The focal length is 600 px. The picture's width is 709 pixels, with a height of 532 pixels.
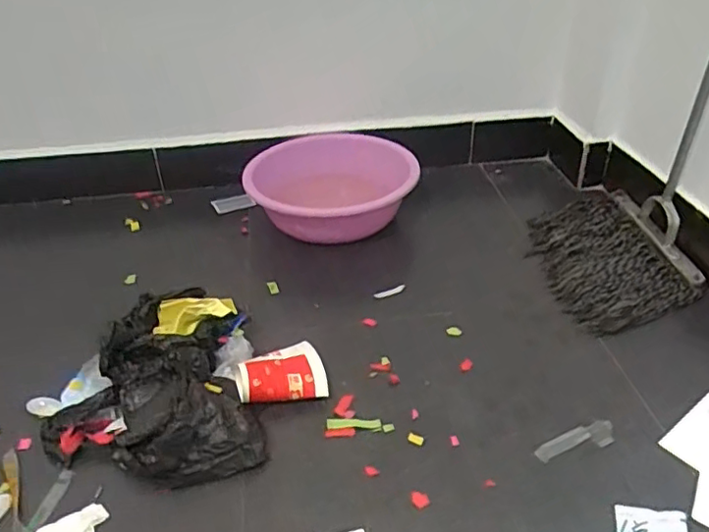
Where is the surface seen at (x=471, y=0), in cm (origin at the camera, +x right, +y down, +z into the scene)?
(21.3, -48.1, 109.3)

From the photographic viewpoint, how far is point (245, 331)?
1.001 m

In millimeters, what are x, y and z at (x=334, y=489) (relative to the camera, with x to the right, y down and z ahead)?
(-26, 288, 778)

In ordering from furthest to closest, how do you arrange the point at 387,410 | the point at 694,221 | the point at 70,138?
the point at 70,138, the point at 694,221, the point at 387,410

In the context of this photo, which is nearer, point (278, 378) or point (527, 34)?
point (278, 378)

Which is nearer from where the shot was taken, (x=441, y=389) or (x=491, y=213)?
(x=441, y=389)

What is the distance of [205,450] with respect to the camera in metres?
0.788

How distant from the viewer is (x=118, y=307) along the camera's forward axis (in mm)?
1394

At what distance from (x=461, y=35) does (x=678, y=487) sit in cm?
85.9

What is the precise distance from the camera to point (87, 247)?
1.382 m

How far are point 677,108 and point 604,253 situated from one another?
431 millimetres

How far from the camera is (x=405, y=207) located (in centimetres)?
146.0

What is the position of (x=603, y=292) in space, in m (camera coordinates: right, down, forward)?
(0.431, 0.047, 1.045)

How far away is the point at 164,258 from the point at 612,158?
104.1 centimetres

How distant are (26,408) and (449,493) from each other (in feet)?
2.048

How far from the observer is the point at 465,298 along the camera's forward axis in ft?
3.606

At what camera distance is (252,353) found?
953mm

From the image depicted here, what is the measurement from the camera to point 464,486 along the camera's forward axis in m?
0.778

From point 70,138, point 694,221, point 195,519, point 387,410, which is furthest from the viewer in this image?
point 70,138

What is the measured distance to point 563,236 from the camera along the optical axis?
119.4cm

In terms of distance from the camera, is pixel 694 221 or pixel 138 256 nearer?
pixel 694 221

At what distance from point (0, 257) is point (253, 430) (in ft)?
2.889

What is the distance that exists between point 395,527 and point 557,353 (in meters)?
0.398
